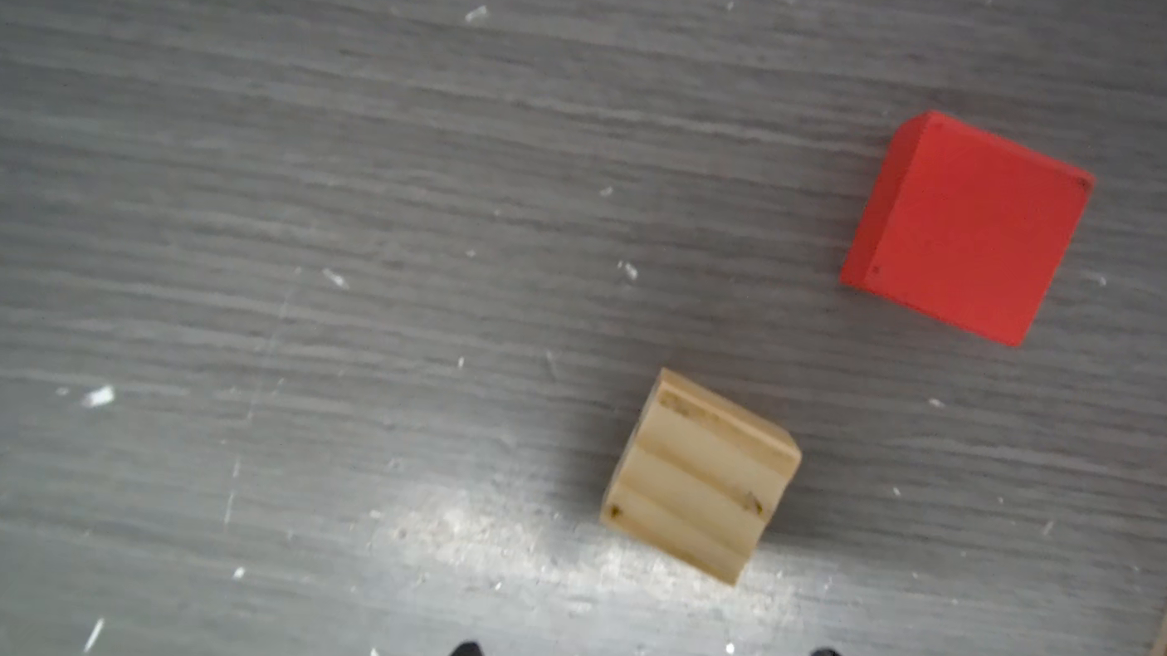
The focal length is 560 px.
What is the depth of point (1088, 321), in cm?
10.9
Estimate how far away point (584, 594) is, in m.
0.13
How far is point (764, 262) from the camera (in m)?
0.11
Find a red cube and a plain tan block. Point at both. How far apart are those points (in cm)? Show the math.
Red cube: at (973, 212), depth ≈ 9.1 cm
Plain tan block: at (707, 465), depth ≈ 10.3 cm
Gap in the image plane ≈ 5.9 cm
Depth gap = 10.3 - 9.1 = 1.2 cm
Distance = √(gap in the image plane² + depth gap²) = √(5.9² + 1.2²) = 6.0 cm
